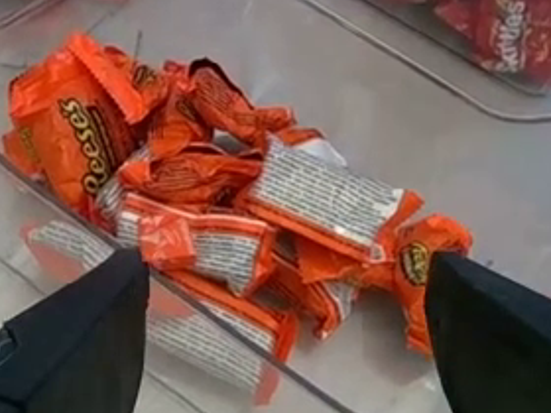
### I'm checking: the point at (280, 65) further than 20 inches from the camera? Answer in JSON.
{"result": false}

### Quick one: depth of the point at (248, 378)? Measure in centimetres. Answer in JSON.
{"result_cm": 25.2}

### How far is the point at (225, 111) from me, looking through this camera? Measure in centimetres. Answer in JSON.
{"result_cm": 30.1}

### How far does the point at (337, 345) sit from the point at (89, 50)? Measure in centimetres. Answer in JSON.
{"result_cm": 17.7}

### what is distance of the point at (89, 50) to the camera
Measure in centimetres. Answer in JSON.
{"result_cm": 28.3}

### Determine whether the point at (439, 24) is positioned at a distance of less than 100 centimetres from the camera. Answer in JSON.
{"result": true}

